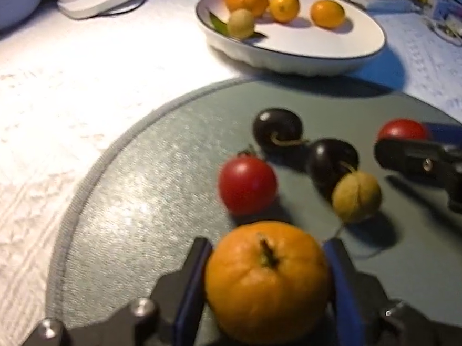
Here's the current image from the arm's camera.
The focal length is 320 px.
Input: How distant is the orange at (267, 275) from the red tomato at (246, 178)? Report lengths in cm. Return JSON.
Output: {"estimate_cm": 6}
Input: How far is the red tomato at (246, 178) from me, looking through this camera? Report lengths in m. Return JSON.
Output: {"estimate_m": 0.14}
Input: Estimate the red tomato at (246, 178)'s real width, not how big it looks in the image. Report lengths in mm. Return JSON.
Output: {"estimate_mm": 26}
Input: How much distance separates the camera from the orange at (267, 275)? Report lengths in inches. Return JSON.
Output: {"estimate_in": 3}
